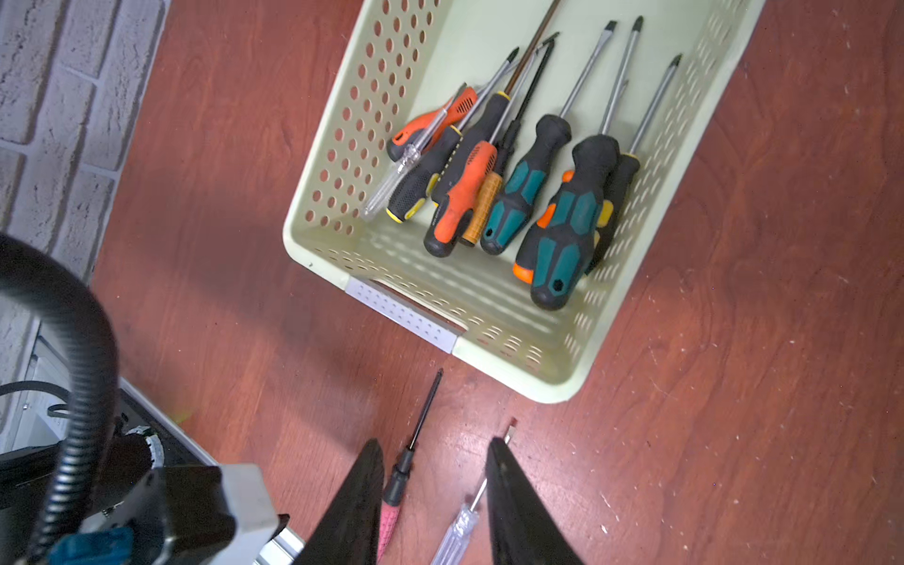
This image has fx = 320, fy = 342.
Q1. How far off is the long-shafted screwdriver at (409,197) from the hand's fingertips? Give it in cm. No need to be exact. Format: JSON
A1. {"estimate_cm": 20}

